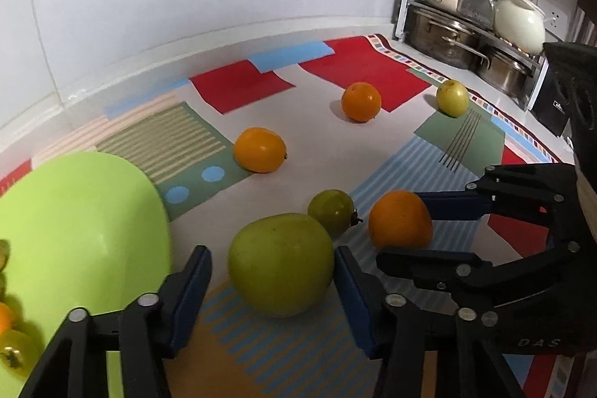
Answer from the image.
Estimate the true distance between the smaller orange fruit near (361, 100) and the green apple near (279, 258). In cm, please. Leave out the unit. 19
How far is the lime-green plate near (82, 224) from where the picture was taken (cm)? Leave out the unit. 15
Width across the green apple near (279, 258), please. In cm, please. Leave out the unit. 5
